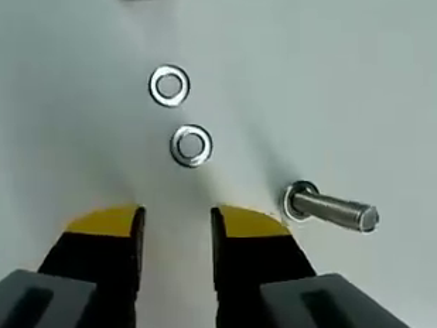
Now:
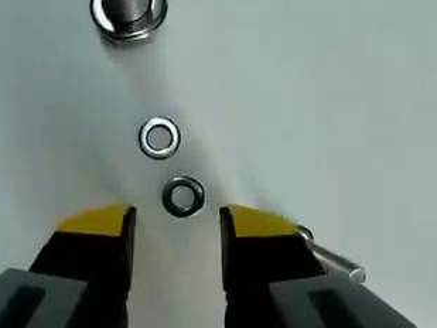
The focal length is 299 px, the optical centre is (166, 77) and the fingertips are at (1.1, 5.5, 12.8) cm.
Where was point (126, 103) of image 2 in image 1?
[138, 51]
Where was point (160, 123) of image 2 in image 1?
[170, 72]
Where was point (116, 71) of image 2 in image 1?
[130, 19]
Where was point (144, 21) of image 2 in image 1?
out of view
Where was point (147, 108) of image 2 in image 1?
[158, 57]
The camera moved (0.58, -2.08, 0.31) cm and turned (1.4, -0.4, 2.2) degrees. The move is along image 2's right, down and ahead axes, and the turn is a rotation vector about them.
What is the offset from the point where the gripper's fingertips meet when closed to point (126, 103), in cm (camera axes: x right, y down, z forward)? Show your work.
In image 1: (138, 51)
Lens distortion: small
Without the rotation = (138, 51) rotated by (-1.4, 0.4, -2.2) degrees = (139, 59)
Disparity in y = 59 - 103 = -44 px
Pixels from centre = 59 - 77 = -18 px
Depth = (focal length * move down - pixels from centre * move ahead) / disparity = (299 * (-2.08) - (-18) * 0.31) / (-44) = (-621.92 - (-5.58)) / (-44) = -616.34 / (-44) = 14.0 cm
Right of the camera = (x - centre x) * depth / focal length = (126 - 166) * 14.0 / 299 = -1.9 cm
Down from the camera = (y - centre y) * depth / focal length = (103 - 77) * 14.0 / 299 = 1.2 cm
Offset = (right, down, depth) - fingertips = (-1.9, 1.2, 14.0) - (1.1, 5.5, 12.8) = (-3.0, -4.3, 1.2) cm
Between the fingers? no
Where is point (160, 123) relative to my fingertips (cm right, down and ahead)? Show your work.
In image 1: (170, 72)
Lens distortion: small
Without the rotation = (170, 72) rotated by (-1.4, 0.4, -2.2) degrees = (172, 79)
Disparity in y = 79 - 123 = -44 px
Pixels from centre = 79 - 77 = 2 px
Depth = (focal length * move down - pixels from centre * move ahead) / disparity = (299 * (-2.08) - 2 * 0.31) / (-44) = (-621.92 - 0.62) / (-44) = -622.54 / (-44) = 14.1 cm
Right of the camera = (x - centre x) * depth / focal length = (160 - 166) * 14.1 / 299 = -0.3 cm
Down from the camera = (y - centre y) * depth / focal length = (123 - 77) * 14.1 / 299 = 2.2 cm
Offset = (right, down, depth) - fingertips = (-0.3, 2.2, 14.1) - (1.1, 5.5, 12.8) = (-1.4, -3.3, 1.3) cm
Between the fingers? no
